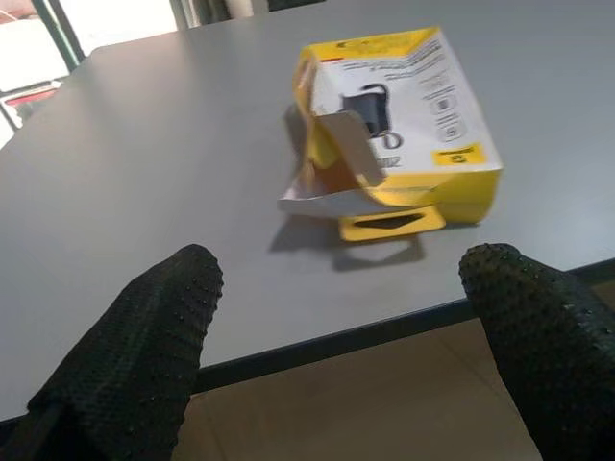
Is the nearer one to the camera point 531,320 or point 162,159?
point 531,320

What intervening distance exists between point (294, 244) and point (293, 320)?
0.049 metres

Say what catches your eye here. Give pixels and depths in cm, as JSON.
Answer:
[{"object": "package", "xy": [395, 126], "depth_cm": 23.6}]

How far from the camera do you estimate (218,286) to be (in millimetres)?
101

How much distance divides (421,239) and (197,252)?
14.1cm

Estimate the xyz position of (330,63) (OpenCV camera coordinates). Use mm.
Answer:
(14, -121, 283)

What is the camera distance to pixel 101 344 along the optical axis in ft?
0.207

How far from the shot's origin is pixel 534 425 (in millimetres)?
70

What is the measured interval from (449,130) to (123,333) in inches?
7.92

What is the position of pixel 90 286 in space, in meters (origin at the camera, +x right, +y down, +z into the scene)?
(-0.122, 0.031, 0.216)

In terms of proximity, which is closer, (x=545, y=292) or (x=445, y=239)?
(x=545, y=292)

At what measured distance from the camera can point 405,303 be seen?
18.0 cm

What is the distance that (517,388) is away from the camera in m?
0.075

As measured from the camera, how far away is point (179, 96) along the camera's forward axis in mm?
427

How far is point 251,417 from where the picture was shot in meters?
0.835

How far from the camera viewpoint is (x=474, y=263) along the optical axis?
9.7cm

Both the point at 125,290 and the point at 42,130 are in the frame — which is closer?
the point at 125,290
